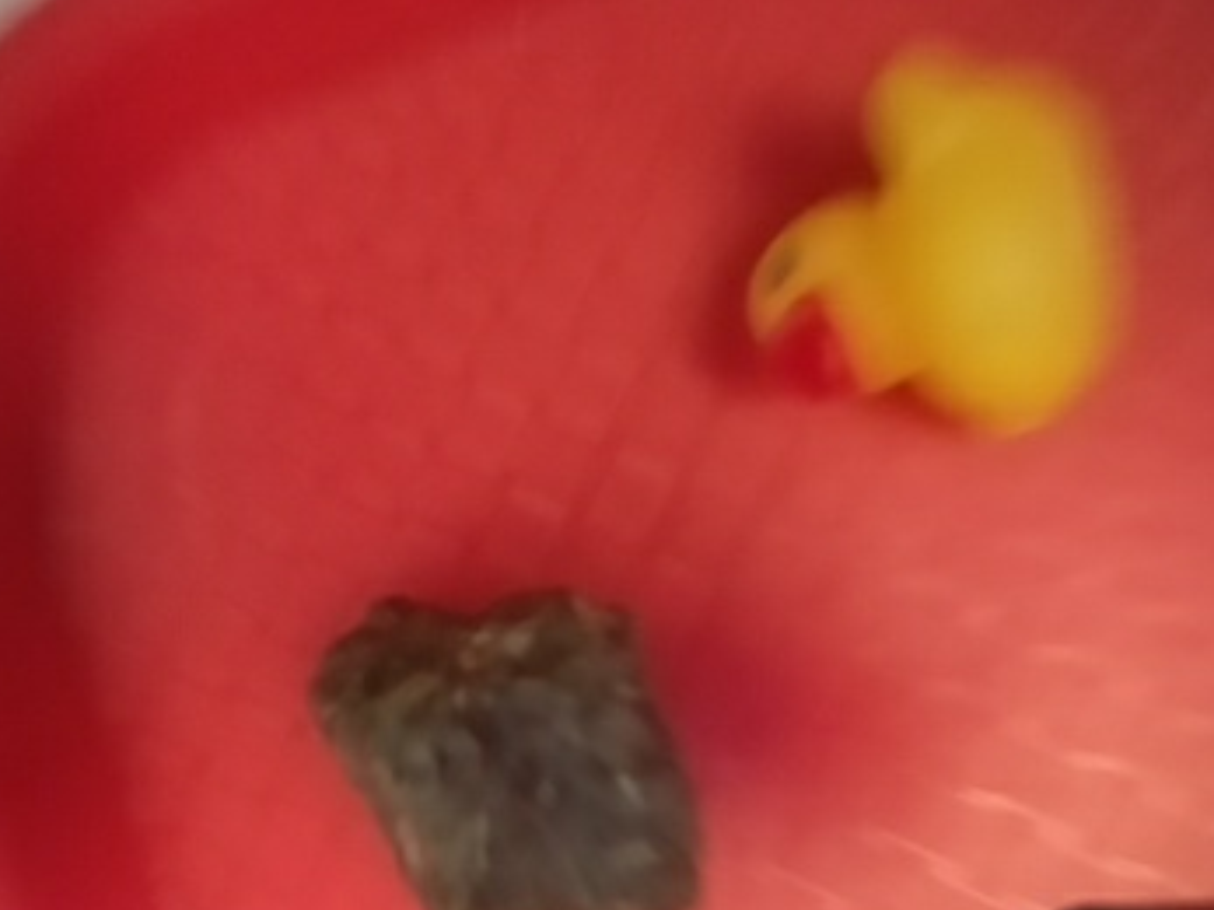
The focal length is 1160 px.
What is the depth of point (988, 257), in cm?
9.5
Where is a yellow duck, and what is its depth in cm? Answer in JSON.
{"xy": [960, 281], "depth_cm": 9.5}
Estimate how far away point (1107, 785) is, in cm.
11.6
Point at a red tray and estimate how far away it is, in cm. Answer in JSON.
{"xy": [292, 288], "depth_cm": 11.8}
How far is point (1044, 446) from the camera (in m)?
0.115
